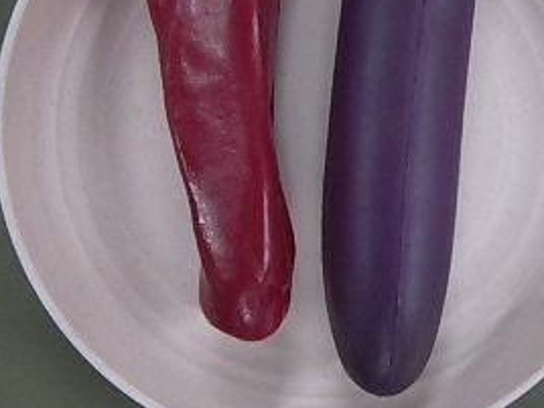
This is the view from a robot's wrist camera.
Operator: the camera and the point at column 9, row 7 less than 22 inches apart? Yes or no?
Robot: yes
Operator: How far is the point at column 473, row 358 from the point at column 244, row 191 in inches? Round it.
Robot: 4 inches
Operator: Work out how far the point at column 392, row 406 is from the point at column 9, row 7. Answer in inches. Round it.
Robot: 7 inches
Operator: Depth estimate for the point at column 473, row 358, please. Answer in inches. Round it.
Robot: 12 inches
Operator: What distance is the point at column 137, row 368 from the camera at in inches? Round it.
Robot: 11 inches
